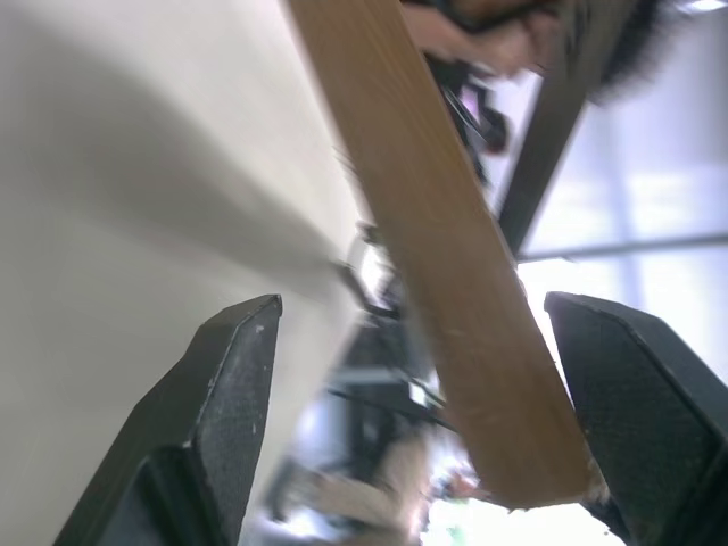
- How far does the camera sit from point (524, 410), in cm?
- 9.0 centimetres
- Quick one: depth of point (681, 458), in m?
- 0.060 metres
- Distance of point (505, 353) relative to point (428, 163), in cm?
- 4.4 centimetres
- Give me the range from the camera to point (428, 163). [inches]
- 3.9 inches
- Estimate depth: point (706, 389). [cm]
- 6.1 centimetres
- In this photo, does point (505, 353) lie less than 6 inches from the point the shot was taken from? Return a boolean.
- true
